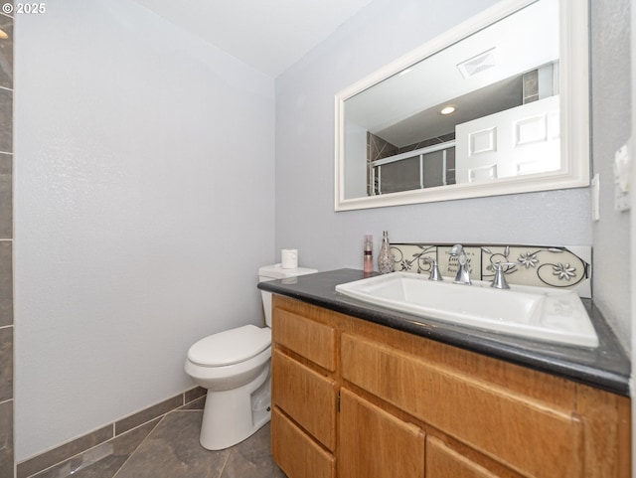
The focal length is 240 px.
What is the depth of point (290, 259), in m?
1.63
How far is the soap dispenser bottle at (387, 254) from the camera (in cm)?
122.7
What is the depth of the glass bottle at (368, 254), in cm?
131.2
